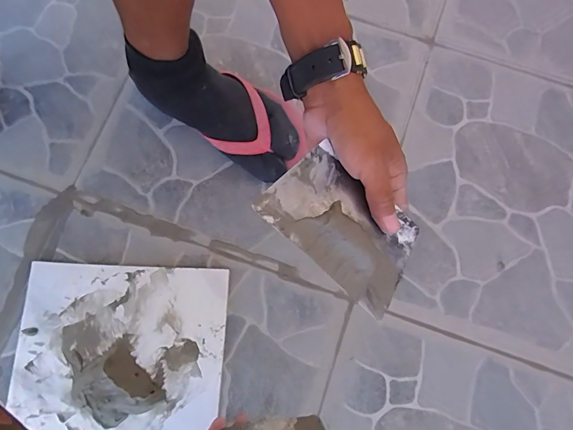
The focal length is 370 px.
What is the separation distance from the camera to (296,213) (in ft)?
0.98

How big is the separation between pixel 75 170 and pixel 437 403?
0.56m

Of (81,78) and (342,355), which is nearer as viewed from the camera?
(342,355)

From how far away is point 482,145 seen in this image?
537 millimetres

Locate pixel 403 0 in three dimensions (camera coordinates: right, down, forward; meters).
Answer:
(0.178, -0.326, 0.589)

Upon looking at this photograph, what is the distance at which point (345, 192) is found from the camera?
1.062ft

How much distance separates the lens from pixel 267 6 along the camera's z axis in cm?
57.8

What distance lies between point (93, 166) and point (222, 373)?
326 millimetres

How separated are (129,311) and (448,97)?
0.52m

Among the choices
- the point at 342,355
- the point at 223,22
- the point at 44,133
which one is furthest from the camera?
the point at 223,22

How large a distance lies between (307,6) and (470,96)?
0.35 metres

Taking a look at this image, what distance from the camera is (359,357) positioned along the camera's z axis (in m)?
0.47

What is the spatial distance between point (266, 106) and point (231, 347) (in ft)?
1.03

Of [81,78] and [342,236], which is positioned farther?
[81,78]

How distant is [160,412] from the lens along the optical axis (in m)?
0.43

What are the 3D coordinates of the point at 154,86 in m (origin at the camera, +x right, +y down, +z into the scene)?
(-0.160, -0.154, 0.452)

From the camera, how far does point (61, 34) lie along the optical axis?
554mm

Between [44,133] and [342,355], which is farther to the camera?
[44,133]

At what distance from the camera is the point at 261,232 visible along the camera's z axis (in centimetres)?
49.8

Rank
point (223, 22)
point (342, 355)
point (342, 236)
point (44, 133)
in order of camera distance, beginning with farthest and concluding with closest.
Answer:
1. point (223, 22)
2. point (44, 133)
3. point (342, 355)
4. point (342, 236)

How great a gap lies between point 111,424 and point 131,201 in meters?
0.27

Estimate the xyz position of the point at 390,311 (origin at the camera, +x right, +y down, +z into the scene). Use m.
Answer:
(0.132, 0.123, 0.476)

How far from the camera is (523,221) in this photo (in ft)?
1.68
